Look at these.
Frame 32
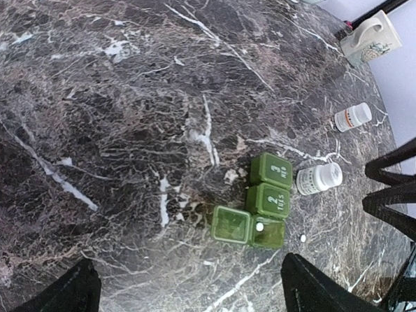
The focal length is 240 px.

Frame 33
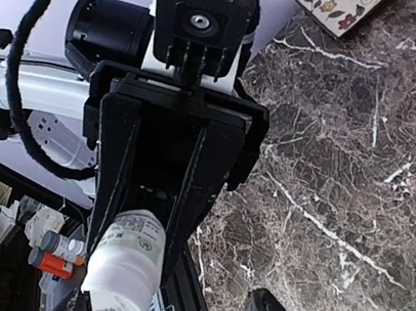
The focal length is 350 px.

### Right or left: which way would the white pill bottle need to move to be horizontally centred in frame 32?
Left

